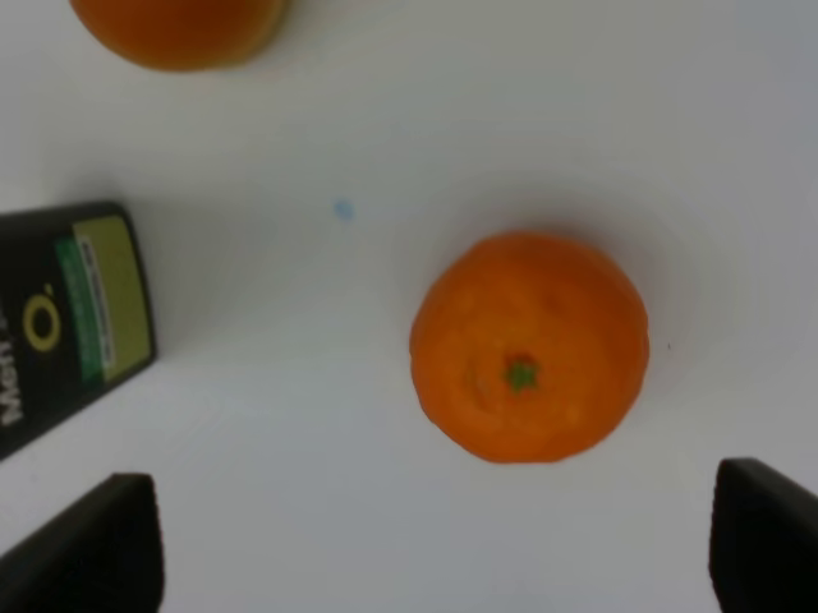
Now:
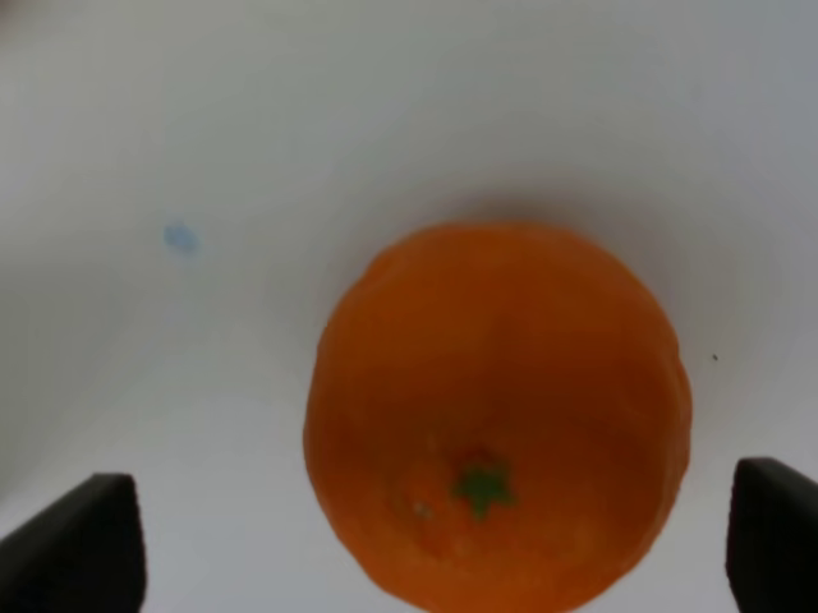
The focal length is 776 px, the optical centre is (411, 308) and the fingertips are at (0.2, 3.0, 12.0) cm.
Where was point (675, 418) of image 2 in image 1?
[638, 359]
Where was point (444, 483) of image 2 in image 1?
[498, 370]
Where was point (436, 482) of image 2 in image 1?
[494, 369]
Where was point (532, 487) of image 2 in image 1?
[549, 381]
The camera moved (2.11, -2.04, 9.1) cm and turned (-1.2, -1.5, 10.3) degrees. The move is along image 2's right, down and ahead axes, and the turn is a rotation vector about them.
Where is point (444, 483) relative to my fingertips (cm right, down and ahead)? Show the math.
In image 1: (498, 370)
Lens distortion: small
With the camera's turn undone = (498, 370) rotated by (1.2, 1.5, -10.3) degrees = (527, 336)
Disparity in y = 336 - 483 = -147 px
Pixels from centre = 336 - 308 = 28 px
Depth = (focal length * move down - pixels from centre * move ahead) / disparity = (776 * (-2.04) - 28 * 9.1) / (-147) = (-1583.04 - 254.8) / (-147) = -1837.84 / (-147) = 12.5 cm
Right of the camera = (x - centre x) * depth / focal length = (444 - 411) * 12.5 / 776 = 0.5 cm
Down from the camera = (y - centre y) * depth / focal length = (483 - 308) * 12.5 / 776 = 2.8 cm
Offset = (right, down, depth) - fingertips = (0.5, 2.8, 12.5) - (0.2, 3.0, 12.0) = (0.3, -0.2, 0.5) cm
Would the fingertips close on that exact spot? maybe
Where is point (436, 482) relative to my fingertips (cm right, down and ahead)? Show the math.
In image 1: (494, 369)
Lens distortion: small
With the camera's turn undone = (494, 369) rotated by (1.2, 1.5, -10.3) degrees = (523, 335)
Disparity in y = 335 - 482 = -147 px
Pixels from centre = 335 - 308 = 27 px
Depth = (focal length * move down - pixels from centre * move ahead) / disparity = (776 * (-2.04) - 27 * 9.1) / (-147) = (-1583.04 - 245.7) / (-147) = -1828.74 / (-147) = 12.4 cm
Right of the camera = (x - centre x) * depth / focal length = (436 - 411) * 12.4 / 776 = 0.4 cm
Down from the camera = (y - centre y) * depth / focal length = (482 - 308) * 12.4 / 776 = 2.8 cm
Offset = (right, down, depth) - fingertips = (0.4, 2.8, 12.4) - (0.2, 3.0, 12.0) = (0.2, -0.2, 0.4) cm
Would the fingertips close on that exact spot? yes
